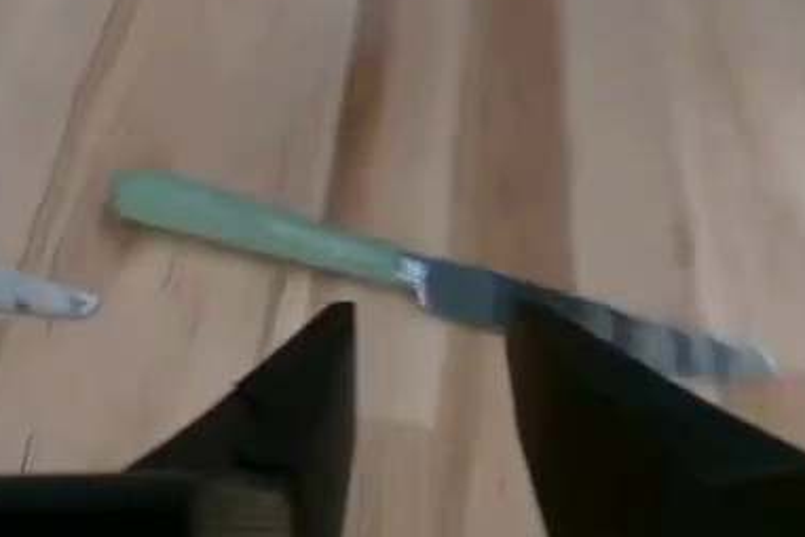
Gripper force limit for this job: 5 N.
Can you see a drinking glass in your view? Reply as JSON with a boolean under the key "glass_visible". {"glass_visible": false}
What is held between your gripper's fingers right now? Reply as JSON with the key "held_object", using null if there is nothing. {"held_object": null}
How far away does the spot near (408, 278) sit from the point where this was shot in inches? About 8.8 inches from the camera.
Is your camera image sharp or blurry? The image is somewhat blurry.
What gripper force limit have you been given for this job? My gripper force limit for this job is 5 N.
